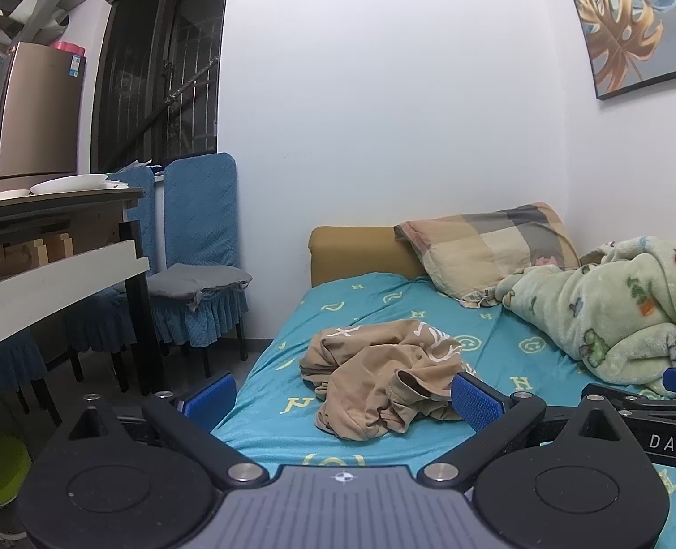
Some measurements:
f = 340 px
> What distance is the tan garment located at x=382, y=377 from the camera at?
around 0.424 metres
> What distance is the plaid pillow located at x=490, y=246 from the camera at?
around 1.045 metres
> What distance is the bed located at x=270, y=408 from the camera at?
around 0.475 metres
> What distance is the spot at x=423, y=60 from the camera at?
around 1.161 metres
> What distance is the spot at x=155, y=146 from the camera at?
around 1.458 metres
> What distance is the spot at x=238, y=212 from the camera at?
around 1.392 metres
